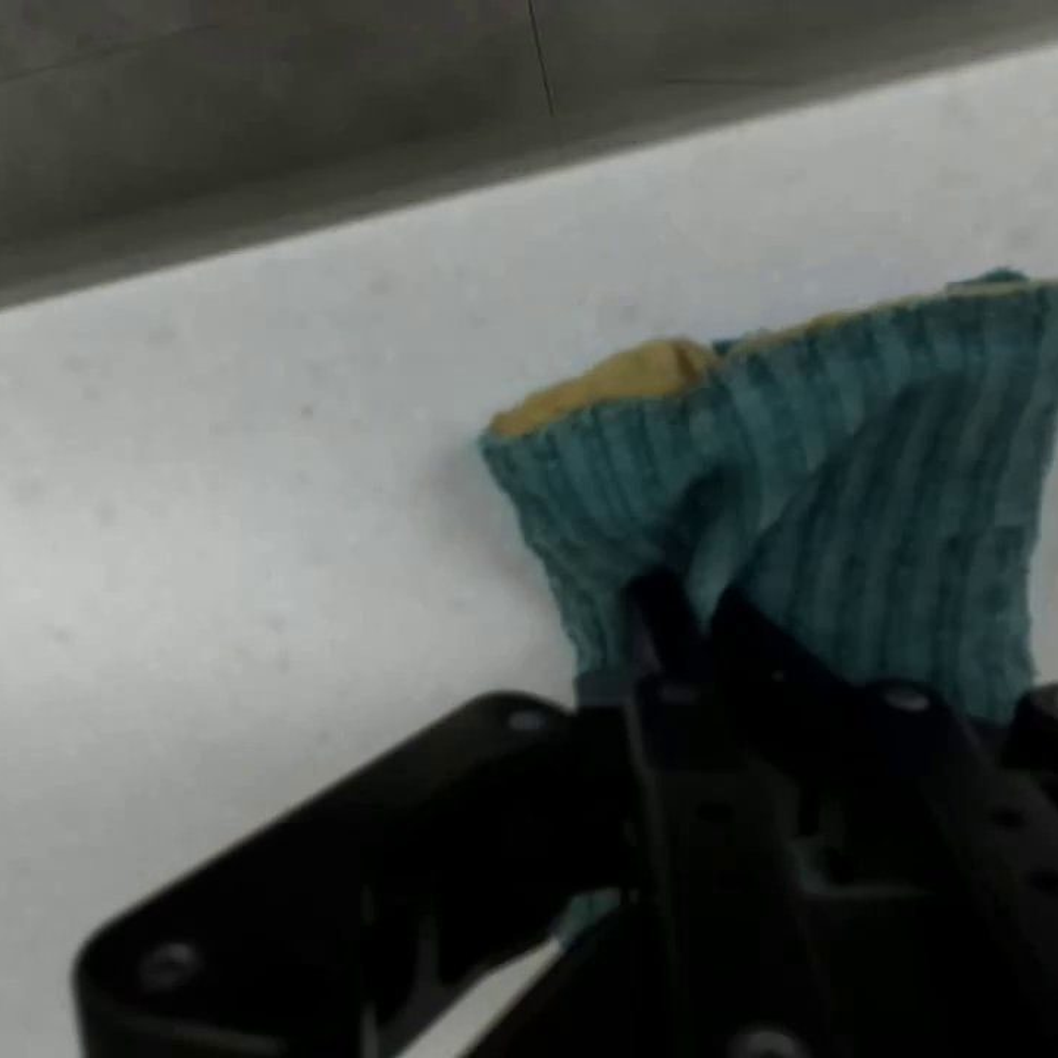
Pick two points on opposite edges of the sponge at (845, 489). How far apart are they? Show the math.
Real span: about 7.7 cm
Edges: (489, 471), (1043, 500)
Span in pixels = sqrt((1043 - 489)^2 + (500 - 471)^2) = 555 px
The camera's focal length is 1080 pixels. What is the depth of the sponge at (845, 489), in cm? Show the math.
Depth = focal length * real span / span in pixels = 1080 * 7.7 / 555 = 15.0 cm
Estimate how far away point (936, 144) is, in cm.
15.3
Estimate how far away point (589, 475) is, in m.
0.149
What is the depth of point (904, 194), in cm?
15.5
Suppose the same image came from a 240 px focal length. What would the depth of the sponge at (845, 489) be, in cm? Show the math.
Depth = focal length * real span / span in pixels = 240 * 7.7 / 555 = 3.3 cm
